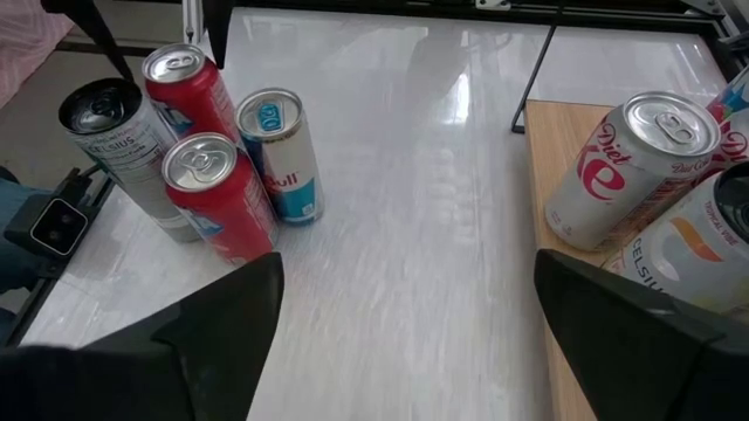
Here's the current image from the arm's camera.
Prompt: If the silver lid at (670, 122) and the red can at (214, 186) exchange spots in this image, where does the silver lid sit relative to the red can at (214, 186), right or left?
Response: left

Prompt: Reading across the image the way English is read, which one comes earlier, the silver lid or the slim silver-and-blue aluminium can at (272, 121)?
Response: the slim silver-and-blue aluminium can

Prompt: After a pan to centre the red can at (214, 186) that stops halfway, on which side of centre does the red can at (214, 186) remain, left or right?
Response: left

